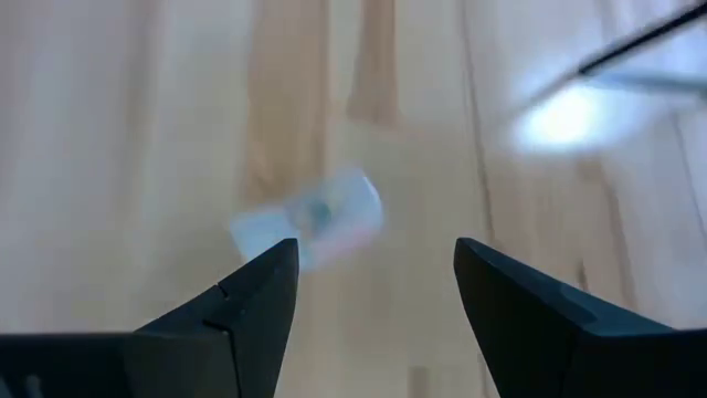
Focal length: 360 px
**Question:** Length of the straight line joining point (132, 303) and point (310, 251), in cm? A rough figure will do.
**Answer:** 8 centimetres

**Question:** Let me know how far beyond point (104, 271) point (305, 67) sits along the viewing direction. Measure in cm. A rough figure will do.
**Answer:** 6 centimetres

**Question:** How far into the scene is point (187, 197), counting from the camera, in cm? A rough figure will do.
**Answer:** 16 centimetres

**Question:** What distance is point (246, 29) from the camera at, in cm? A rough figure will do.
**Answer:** 19 centimetres

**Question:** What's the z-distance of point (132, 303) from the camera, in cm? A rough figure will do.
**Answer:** 14 centimetres

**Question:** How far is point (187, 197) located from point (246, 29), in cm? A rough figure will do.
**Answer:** 10 centimetres

